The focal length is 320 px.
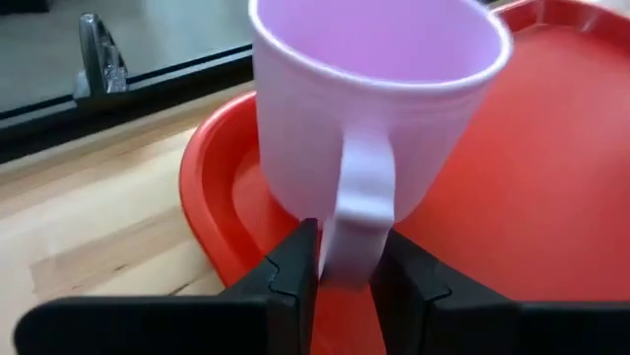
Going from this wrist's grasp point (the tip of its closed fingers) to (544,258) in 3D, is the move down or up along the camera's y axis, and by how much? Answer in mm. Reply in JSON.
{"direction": "down", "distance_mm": 22}

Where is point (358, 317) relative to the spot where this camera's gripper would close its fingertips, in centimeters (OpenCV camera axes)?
(0.8, 3.9, 2.7)

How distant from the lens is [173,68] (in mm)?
213

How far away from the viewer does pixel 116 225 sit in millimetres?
155

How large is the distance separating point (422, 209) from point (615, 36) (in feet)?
1.096

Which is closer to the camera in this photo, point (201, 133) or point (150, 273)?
point (150, 273)

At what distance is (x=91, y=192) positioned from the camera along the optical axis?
0.542ft

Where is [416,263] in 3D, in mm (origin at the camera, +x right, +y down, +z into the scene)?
(23, 19, 73)

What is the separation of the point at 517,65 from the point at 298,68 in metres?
0.295

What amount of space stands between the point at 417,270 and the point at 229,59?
20.9 centimetres

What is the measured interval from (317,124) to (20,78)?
229.5cm

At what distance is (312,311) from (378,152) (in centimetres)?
4.9

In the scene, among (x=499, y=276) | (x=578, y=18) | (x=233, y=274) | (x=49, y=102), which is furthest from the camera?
(x=578, y=18)

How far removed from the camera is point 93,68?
0.590ft

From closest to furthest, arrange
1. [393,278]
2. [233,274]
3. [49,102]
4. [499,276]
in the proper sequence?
[393,278] → [233,274] → [499,276] → [49,102]

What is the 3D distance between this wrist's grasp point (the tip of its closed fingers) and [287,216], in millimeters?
62

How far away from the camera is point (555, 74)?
0.948ft

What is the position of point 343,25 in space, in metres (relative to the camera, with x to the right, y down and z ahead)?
(0.011, -0.068, 0.139)

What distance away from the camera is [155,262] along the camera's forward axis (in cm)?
14.5

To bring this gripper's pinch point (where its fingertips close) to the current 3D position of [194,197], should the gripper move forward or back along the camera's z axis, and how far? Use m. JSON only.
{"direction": "forward", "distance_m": 0.034}

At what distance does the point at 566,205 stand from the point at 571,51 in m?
0.225

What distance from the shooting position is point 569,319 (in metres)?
0.034

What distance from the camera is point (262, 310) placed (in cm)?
3.8

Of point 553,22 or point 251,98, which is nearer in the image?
point 251,98

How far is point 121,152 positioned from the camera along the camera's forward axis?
184mm

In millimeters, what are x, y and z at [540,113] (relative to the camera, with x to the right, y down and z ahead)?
(175, -52, 248)

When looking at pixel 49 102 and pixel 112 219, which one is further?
pixel 49 102
